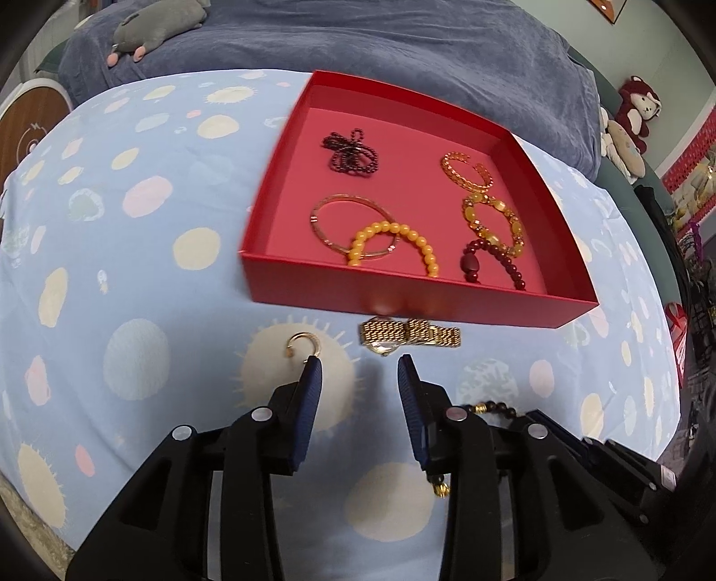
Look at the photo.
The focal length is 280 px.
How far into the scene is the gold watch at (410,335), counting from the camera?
6.0in.
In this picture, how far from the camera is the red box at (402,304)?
5.8in.
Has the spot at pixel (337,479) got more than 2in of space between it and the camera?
Yes.
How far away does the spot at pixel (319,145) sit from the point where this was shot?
8.8in.
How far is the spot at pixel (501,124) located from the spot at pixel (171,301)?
39.7in.
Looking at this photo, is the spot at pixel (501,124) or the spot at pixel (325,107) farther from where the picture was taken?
The spot at pixel (501,124).
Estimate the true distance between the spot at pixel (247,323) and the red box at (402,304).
3.4in.
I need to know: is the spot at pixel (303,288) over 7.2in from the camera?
No.
